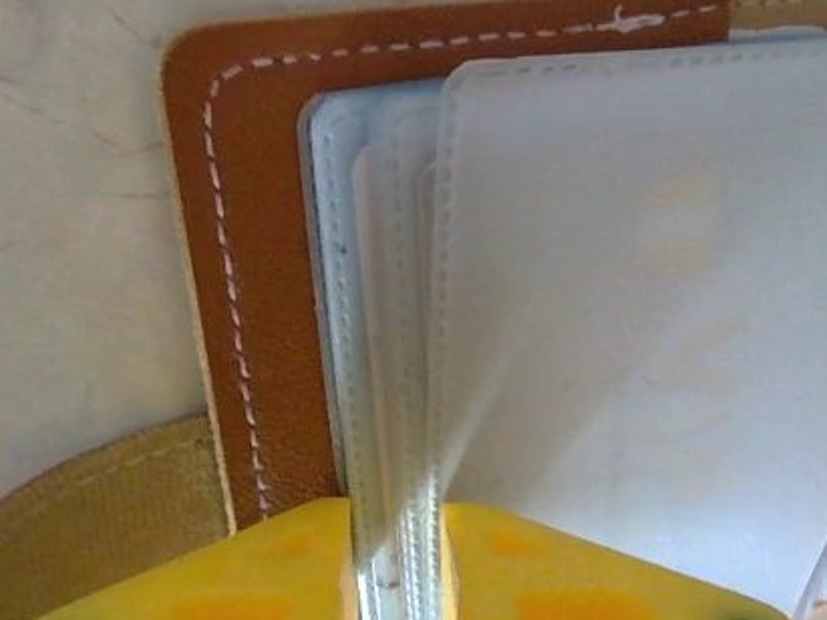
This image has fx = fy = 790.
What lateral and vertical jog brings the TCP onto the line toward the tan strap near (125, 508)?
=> left: 3.0cm, up: 0.9cm
